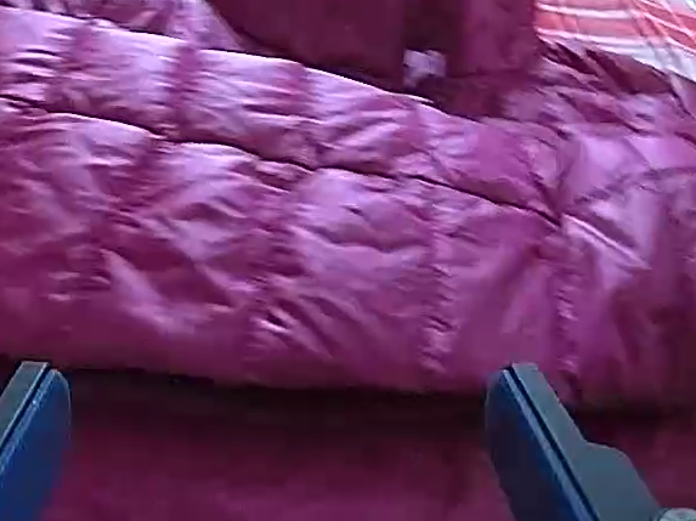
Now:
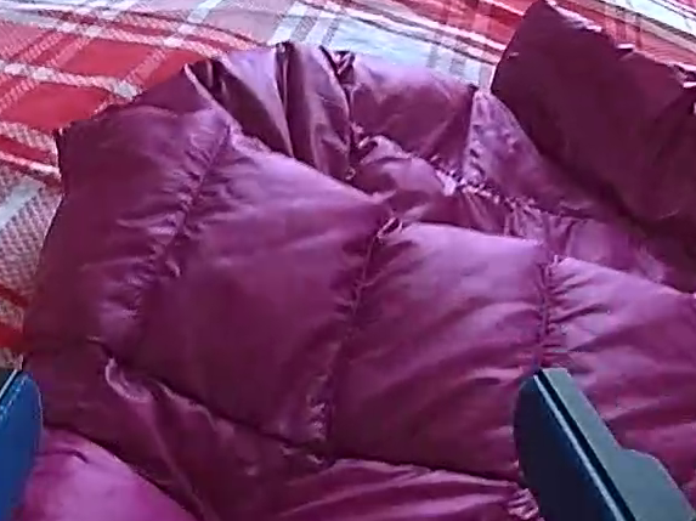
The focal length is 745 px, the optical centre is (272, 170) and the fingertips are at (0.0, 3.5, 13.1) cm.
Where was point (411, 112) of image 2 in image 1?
[122, 5]
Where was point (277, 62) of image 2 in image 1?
out of view
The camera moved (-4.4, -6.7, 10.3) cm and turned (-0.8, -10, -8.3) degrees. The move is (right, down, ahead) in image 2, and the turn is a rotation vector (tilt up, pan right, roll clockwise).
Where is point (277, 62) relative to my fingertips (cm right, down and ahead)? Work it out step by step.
In image 1: out of view, so can't triangulate
Depth ~ 23.0 cm
Right of the camera = (x - centre x) * depth / focal length = (277 - 272) * 23.0 / 745 = 0.2 cm
Down from the camera = (y - centre y) * depth / focal length = (62 - 170) * 23.0 / 745 = -3.3 cm
From the fingertips = (right, down, depth) - fingertips = (0.2, -3.3, 23.0) - (0.0, 3.5, 13.1) = (0.2, -6.8, 9.9) cm
Between the fingers? no
